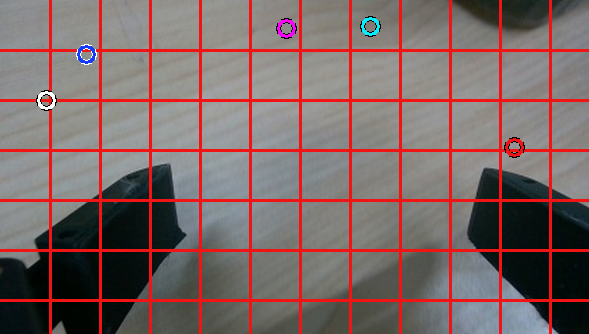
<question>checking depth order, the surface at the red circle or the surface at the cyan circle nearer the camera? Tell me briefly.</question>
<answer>The surface at the red circle, I think.</answer>
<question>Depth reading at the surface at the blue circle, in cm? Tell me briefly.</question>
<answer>14.6 centimeters.</answer>
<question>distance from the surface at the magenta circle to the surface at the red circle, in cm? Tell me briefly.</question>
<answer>Roughly 11.7 centimeters.</answer>
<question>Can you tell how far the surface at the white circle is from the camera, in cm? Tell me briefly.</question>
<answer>I'd estimate 13.4 centimeters.</answer>
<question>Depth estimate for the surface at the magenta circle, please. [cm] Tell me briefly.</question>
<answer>About 15.1 centimeters from the camera.</answer>
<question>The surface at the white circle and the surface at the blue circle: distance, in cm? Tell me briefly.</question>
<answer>It comes to 2.9 centimeters.</answer>
